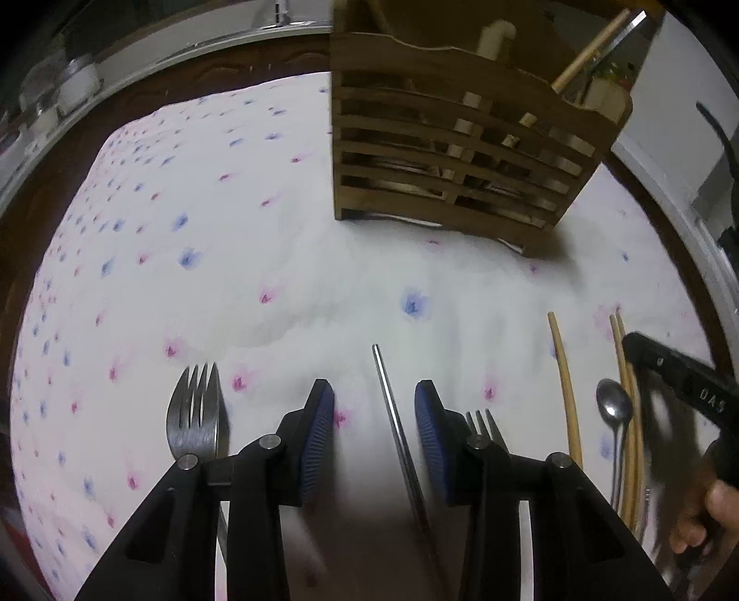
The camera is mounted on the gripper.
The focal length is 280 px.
> Which of these two is further from the camera: the spot at (359, 307), the spot at (474, 228)?
the spot at (474, 228)
> How much distance separates the camera from the spot at (258, 392)?
about 130 mm
> Less than 30 mm from the camera: is that where the spot at (306, 475) is? Reply YES or NO.
NO
> Less than 90 mm between the lens and the spot at (365, 243)? Reply YES or NO.
NO
